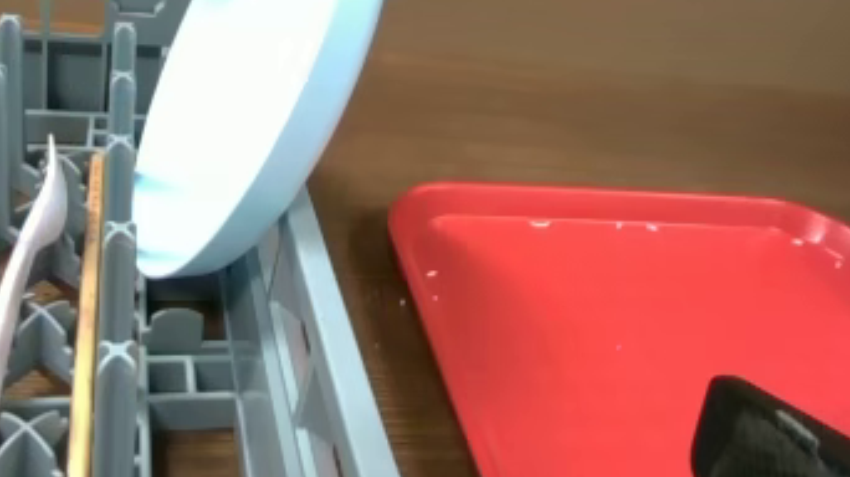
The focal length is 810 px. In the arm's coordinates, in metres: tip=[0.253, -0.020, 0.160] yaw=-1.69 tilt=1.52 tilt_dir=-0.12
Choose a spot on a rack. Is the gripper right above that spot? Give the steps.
Rack: at (346, 428)
Going straight down, the gripper lands: below the image
Error right in the image: about 0.022 m
Error up in the image: about 0.063 m
Image right, in the arm's axes = (cos(yaw), sin(yaw)) = (cos(-1.69), sin(-1.69)) = (-0.119, -0.993)
Image up, in the arm's axes = (-sin(yaw), cos(yaw)) = (0.993, -0.119)
Move = error right * image right + error up * image up = 0.022 * (-0.119, -0.993) + 0.063 * (0.993, -0.119) = (0.060, -0.029) m
Goal = tip + move = (0.253, -0.020) + (0.060, -0.029) = (0.313, -0.049) m
Distance to move = sqrt(0.060^2 + (-0.029)^2) = 0.067 m
Lined up (within 0.02 m)? 0.067 >= 0.02, so no
